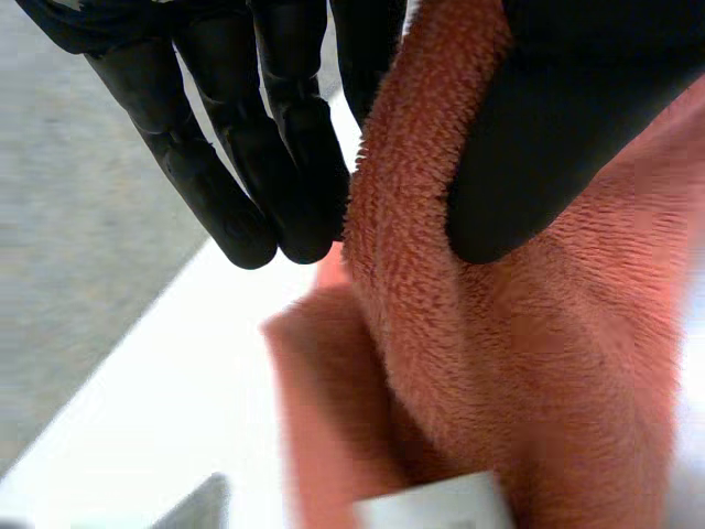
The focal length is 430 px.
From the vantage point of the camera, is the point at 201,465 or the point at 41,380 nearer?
the point at 201,465

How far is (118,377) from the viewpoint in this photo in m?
0.489

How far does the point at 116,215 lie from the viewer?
510 mm

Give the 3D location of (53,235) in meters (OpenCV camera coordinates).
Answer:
(-0.336, -0.037, 0.480)

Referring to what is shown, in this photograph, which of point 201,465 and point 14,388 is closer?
point 201,465

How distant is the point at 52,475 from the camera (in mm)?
442

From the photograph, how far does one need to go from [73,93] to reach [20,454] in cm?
41.4

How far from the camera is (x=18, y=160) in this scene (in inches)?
17.79

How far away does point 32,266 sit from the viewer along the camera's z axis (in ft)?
1.553

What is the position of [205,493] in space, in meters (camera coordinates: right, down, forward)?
(-0.078, 0.118, 0.225)

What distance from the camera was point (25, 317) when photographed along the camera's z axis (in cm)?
47.8

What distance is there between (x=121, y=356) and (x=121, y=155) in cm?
23.7

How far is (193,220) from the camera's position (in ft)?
1.830

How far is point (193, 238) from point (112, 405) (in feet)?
0.712

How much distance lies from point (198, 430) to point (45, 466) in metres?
0.226

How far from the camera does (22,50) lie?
0.439 meters

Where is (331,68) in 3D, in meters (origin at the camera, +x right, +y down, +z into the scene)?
(-0.033, -0.290, 0.625)

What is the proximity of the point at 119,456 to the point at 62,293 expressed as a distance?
207mm

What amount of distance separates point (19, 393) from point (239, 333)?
285 mm

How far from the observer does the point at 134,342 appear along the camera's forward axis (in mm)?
516
